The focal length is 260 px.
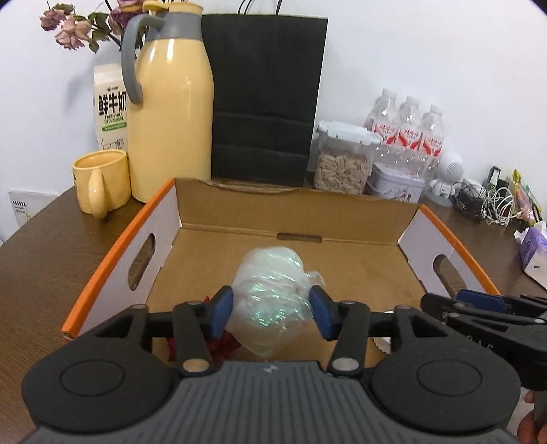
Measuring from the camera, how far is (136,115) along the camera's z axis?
0.297 metres

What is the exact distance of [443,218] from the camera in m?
0.466

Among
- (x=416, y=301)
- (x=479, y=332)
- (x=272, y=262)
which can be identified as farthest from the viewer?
(x=416, y=301)

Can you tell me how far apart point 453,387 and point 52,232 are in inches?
17.15

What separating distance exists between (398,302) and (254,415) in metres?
0.254

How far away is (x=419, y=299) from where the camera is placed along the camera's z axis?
0.252 metres

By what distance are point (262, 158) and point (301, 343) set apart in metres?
0.355

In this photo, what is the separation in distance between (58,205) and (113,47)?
43.6 cm

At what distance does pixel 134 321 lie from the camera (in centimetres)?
7.9

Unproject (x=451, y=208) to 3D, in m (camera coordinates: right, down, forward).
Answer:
(0.452, -0.050, 0.527)

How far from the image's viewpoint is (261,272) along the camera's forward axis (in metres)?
0.144

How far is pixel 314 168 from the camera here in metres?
0.535

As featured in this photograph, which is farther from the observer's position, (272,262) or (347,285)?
(347,285)

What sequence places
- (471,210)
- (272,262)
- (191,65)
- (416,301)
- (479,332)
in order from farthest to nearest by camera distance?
(471,210) → (191,65) → (416,301) → (272,262) → (479,332)

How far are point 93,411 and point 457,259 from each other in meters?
0.309

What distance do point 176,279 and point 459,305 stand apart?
0.821 feet

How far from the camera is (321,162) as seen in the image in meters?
0.456

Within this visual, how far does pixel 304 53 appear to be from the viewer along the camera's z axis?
14.20 inches

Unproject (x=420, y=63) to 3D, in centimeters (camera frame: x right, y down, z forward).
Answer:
(34.2, -38.1, 42.4)

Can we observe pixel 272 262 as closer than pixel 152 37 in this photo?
Yes

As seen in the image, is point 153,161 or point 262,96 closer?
point 153,161

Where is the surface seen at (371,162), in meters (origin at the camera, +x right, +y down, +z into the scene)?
(0.183, -0.122, 0.436)

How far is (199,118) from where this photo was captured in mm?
340
